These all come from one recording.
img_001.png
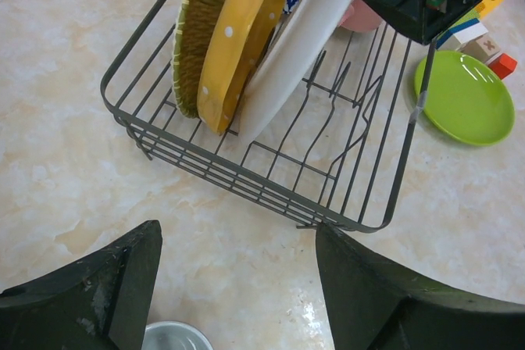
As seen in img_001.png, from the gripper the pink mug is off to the right.
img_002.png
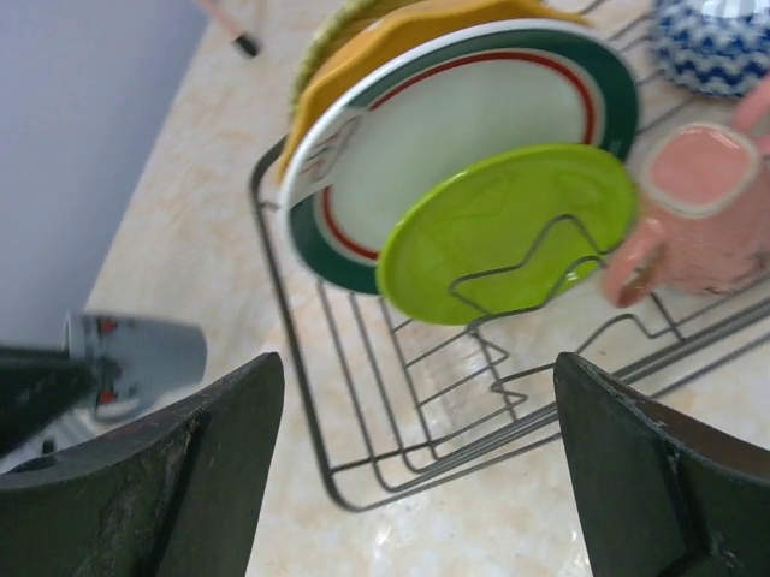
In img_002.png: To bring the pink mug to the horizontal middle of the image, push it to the left.
